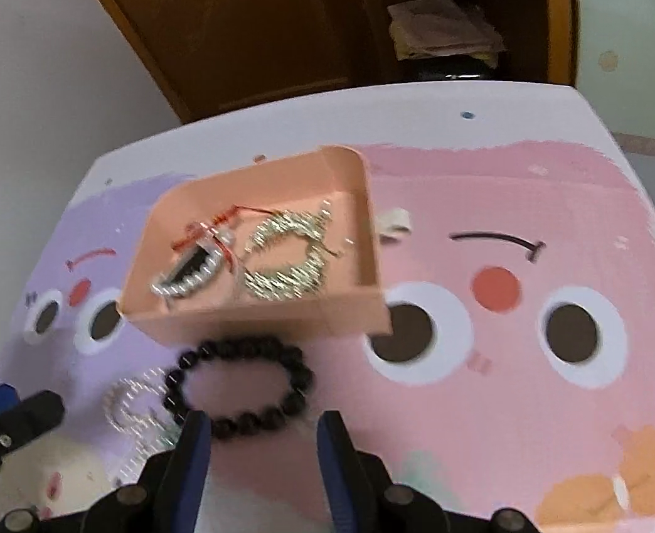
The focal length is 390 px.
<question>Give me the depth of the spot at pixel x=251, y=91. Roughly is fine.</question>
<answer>56 inches</answer>
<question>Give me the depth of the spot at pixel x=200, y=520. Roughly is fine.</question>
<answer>7 inches</answer>
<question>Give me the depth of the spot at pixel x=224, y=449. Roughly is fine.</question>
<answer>8 inches</answer>
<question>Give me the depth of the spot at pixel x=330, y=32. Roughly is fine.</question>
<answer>47 inches</answer>
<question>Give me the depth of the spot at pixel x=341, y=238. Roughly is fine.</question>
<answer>11 inches</answer>
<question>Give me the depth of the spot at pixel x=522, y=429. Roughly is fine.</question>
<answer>7 inches</answer>
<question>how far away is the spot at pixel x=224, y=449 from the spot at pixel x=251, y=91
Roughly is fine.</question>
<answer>59 inches</answer>
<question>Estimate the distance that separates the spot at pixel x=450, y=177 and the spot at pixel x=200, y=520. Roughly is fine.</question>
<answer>12 inches</answer>
